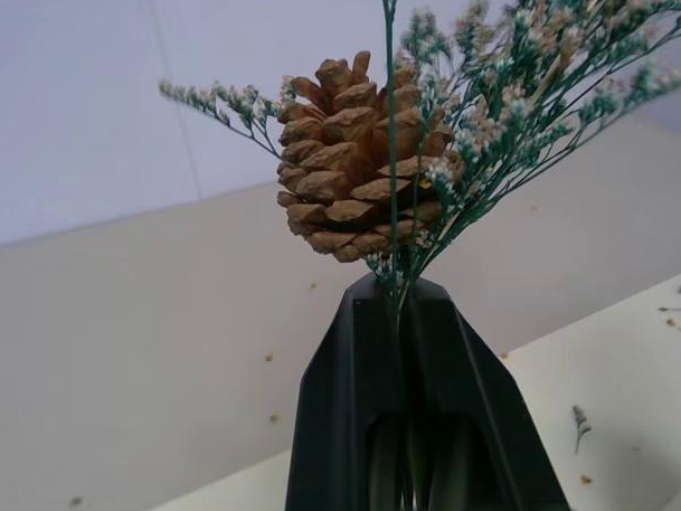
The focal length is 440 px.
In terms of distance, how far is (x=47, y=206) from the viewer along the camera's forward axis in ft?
1.69

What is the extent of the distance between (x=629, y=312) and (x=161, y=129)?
0.53 meters

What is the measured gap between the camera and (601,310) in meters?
0.42

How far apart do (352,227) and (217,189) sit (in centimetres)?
52.7

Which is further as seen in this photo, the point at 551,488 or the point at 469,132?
the point at 469,132

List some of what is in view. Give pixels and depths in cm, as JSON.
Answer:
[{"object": "pine cone", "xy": [356, 152], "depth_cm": 9.3}]

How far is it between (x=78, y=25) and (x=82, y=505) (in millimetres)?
425

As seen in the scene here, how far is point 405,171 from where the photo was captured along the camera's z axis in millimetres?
86

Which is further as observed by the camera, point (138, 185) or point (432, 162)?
point (138, 185)

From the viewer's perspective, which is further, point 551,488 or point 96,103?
point 96,103

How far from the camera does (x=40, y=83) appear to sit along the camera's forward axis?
0.44 metres

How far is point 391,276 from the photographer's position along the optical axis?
0.08 meters

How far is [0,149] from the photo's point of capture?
46.4 cm

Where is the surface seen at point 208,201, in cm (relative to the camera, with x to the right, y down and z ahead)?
(-17.7, -7.2, 59.7)

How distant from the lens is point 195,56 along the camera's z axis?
1.593 feet

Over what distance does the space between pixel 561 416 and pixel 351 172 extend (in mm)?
322

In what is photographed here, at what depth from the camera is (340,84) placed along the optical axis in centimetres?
10.5

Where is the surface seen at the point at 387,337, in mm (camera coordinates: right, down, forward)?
(8, 13, 72)
